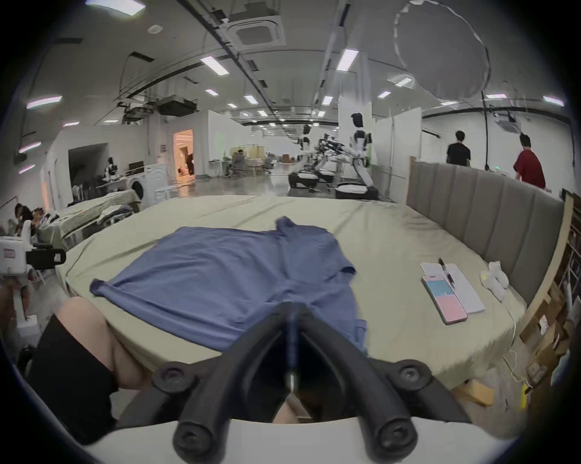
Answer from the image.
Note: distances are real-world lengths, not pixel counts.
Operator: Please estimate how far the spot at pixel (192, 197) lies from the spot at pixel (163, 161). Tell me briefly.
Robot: approx 7.77 m
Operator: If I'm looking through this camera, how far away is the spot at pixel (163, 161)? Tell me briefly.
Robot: Roughly 6.24 m from the viewpoint.
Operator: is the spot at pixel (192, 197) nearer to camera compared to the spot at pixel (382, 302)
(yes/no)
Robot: No.
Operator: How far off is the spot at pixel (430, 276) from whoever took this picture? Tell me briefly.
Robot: Maybe 0.36 m.
